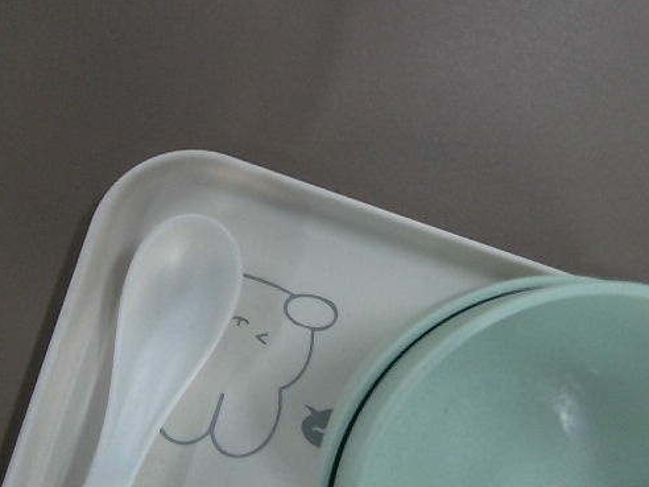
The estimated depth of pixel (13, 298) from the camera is 0.203 meters.
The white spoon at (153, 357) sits 0.199 meters from the camera.
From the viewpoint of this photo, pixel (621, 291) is 0.194 meters away.
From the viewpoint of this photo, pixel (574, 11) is 0.235 meters away.
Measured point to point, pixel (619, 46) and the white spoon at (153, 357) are 0.206 meters apart.
